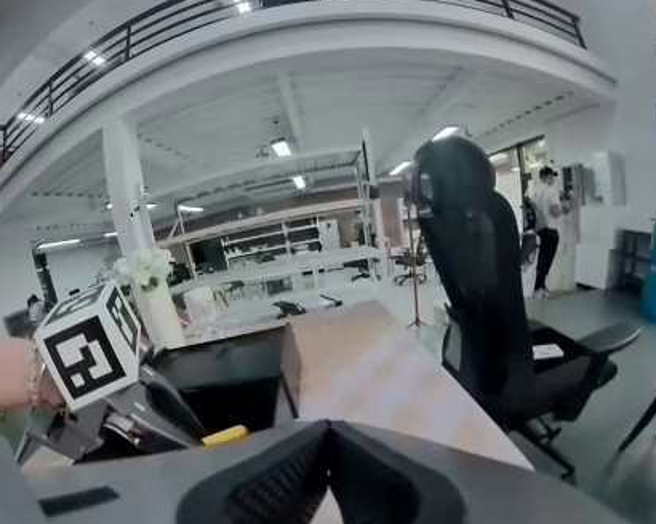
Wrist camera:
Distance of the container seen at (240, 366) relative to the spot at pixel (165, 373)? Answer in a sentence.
The distance from the spot at pixel (165, 373) to the container seen at (240, 366) is 0.12 meters.
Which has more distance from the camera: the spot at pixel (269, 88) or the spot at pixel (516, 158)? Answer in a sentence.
Of the spot at pixel (516, 158) and the spot at pixel (269, 88), the more distant from the viewpoint is the spot at pixel (516, 158).
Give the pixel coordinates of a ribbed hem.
I can't find the ribbed hem in this picture.
